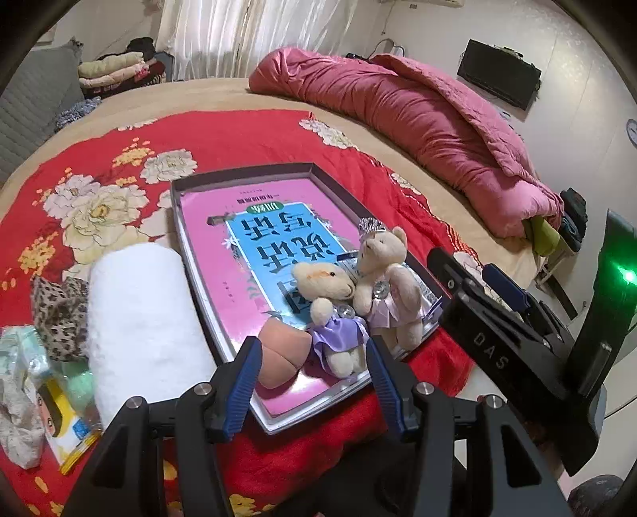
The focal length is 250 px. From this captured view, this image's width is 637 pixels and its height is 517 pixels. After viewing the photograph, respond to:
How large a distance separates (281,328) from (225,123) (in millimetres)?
564

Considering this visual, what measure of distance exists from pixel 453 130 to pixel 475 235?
0.320 metres

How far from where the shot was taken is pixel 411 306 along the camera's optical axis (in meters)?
0.180

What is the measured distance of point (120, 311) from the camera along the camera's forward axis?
109 mm

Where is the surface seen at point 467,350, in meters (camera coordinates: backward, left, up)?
(-0.096, -0.072, -0.034)

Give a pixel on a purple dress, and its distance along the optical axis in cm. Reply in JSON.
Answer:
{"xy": [340, 335], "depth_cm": 18.1}

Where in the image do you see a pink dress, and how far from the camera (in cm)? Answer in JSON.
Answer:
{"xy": [384, 314], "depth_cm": 19.1}

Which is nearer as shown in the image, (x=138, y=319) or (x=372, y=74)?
(x=138, y=319)

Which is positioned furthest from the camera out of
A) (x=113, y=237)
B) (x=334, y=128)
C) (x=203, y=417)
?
(x=334, y=128)

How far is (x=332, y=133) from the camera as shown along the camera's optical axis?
0.565 metres

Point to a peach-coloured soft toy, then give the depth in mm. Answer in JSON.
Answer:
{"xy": [283, 354], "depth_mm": 158}

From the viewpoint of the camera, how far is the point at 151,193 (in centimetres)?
28.7

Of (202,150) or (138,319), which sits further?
(202,150)

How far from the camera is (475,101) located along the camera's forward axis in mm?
440

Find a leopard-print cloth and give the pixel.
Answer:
[60,314]

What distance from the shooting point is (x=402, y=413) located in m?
0.067

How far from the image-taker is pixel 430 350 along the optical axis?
222 mm

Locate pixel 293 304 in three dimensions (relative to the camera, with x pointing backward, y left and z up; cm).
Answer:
(-22.5, 2.1, -2.4)

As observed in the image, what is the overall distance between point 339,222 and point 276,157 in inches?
8.53

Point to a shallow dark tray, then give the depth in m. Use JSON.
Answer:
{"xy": [187, 255], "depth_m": 0.213}

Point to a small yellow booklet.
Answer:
(68, 422)

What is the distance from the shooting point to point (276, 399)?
16.4 centimetres

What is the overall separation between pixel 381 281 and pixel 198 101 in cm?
93.3
